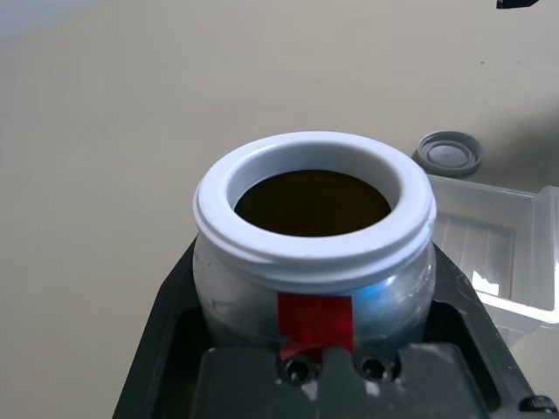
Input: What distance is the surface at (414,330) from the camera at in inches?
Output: 3.0in.
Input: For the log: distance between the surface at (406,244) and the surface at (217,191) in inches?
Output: 1.6in.
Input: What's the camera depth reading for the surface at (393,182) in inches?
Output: 3.2in.
